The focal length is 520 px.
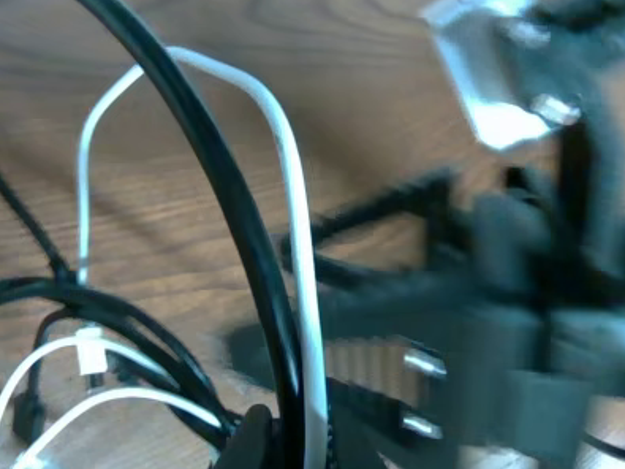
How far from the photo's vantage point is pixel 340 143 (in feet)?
1.731

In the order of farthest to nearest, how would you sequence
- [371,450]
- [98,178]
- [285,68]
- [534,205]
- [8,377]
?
[285,68]
[98,178]
[8,377]
[534,205]
[371,450]

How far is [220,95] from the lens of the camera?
466 mm

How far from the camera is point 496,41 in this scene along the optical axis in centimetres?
12.1

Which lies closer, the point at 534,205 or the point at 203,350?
the point at 534,205

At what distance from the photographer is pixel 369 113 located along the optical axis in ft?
1.841

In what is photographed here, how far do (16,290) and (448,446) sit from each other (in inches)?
12.43

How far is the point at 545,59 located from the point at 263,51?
16.60 inches

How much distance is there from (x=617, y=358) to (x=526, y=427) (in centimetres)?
3.4

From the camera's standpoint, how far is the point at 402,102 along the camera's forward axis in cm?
59.4

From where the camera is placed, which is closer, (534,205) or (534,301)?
(534,301)

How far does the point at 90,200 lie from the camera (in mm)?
380

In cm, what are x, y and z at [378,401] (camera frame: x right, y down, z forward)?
(1.8, 4.6, 14.0)

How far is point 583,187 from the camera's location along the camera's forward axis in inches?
5.23

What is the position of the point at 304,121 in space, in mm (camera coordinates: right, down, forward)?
(-8, -111, 509)

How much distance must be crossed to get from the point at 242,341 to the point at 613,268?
10.2cm

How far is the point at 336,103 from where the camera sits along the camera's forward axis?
0.539 m

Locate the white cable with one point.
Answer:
(298,222)
